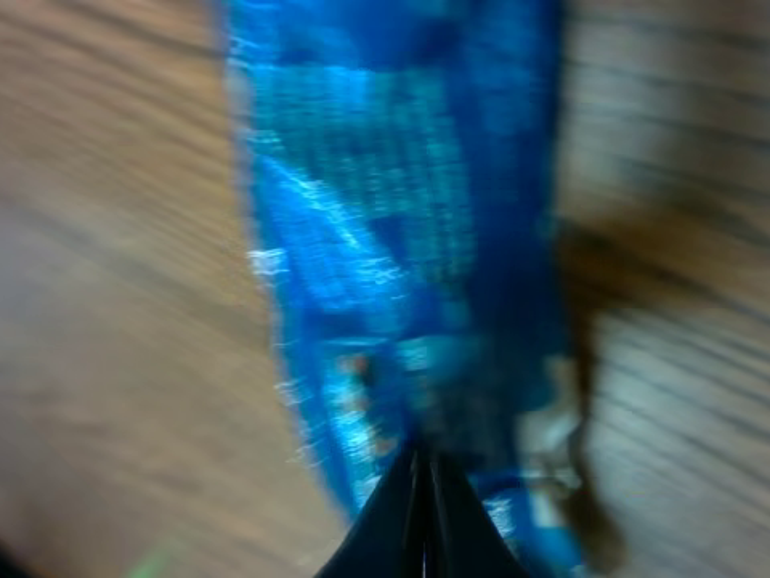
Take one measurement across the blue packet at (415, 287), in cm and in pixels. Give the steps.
True size ~ 5.2 cm
Opposite edges: (275, 294), (554, 281)
Size in the image = sqrt((554 - 275)**2 + (294 - 281)**2) = 279 px
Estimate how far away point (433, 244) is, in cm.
8.7
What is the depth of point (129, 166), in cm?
14.6
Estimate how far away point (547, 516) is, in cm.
10.9
